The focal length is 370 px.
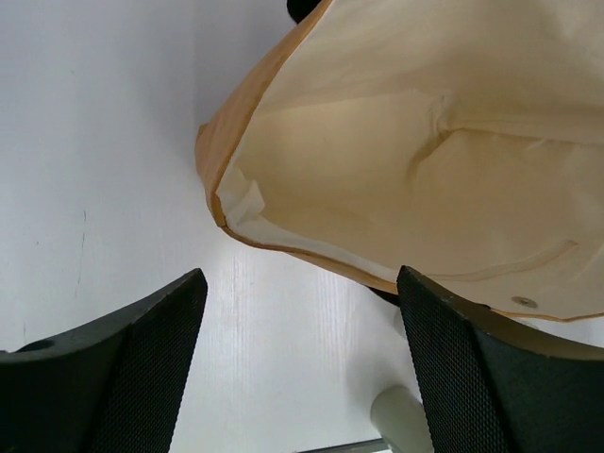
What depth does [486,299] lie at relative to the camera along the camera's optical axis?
0.24 metres

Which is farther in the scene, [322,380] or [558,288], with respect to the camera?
[322,380]

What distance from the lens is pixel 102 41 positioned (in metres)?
0.39

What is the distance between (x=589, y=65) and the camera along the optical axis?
0.860 feet

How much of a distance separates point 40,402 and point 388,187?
444 mm

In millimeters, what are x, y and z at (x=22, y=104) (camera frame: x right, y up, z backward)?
(-293, 130, -377)

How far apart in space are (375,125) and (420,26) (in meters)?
0.18

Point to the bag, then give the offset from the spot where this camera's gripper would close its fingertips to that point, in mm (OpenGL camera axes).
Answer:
[396,179], offset (119, 81, -321)

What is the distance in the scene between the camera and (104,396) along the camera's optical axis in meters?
0.07

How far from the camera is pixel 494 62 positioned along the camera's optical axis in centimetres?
31.8

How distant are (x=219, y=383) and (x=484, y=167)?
39.7 cm

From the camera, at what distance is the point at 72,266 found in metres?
0.40

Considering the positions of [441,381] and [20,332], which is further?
[20,332]

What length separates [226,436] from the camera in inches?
18.28

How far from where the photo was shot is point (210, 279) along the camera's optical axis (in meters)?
0.44

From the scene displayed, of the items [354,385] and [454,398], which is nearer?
[454,398]

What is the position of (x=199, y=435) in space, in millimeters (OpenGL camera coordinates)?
(-132, -257, -455)

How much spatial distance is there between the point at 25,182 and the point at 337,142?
348 millimetres
